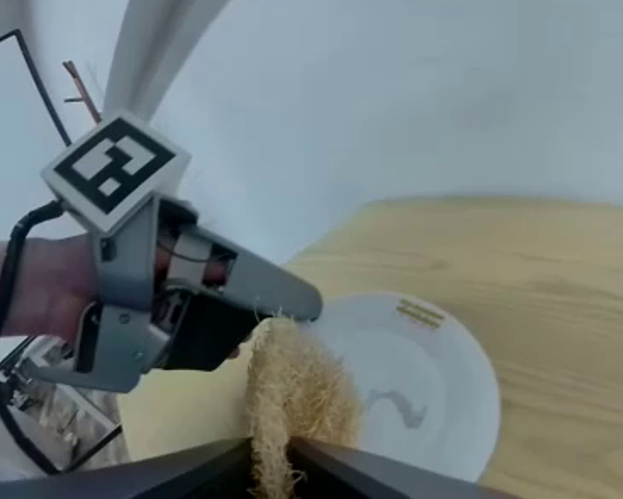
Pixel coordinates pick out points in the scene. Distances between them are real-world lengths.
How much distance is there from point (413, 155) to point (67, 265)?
51.7 cm

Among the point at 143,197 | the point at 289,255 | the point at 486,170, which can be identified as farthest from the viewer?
the point at 289,255

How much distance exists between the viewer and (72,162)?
0.350ft

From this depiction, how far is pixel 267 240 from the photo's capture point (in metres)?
0.935

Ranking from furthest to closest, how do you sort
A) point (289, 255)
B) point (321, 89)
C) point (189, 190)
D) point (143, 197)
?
point (189, 190)
point (289, 255)
point (321, 89)
point (143, 197)

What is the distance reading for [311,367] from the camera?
11.1 cm

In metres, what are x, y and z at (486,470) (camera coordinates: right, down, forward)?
(0.100, 0.109, 0.092)

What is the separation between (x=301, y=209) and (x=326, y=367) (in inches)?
25.42

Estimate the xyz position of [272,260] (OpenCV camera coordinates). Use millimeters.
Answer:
(-149, 40, 985)

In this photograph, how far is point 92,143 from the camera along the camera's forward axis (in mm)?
115

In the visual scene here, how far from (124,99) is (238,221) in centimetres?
77.0

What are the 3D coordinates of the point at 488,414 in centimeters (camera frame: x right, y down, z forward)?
(10.9, 9.0, 11.8)

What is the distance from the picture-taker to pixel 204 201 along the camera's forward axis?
109.6 cm

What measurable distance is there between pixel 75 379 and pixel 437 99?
21.59 inches

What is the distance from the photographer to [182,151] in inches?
5.23

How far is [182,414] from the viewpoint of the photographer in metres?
0.185

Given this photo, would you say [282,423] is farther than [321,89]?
No

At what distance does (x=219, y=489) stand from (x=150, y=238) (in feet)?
0.372

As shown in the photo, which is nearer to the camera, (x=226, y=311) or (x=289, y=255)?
(x=226, y=311)

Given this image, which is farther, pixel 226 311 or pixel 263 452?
pixel 226 311

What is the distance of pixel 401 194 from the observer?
52.3cm

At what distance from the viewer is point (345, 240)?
1.404 feet

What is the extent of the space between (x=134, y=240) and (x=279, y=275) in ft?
0.276
